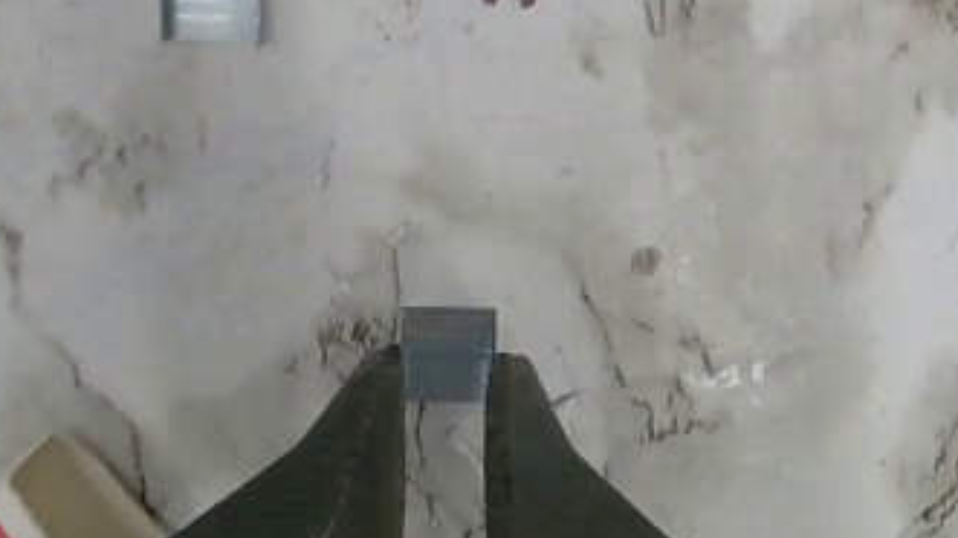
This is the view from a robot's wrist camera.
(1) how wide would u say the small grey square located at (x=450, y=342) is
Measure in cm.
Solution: My estimate is 1.2 cm.
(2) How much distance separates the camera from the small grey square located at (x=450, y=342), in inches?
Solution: The camera is 6.0 in from the small grey square located at (x=450, y=342).
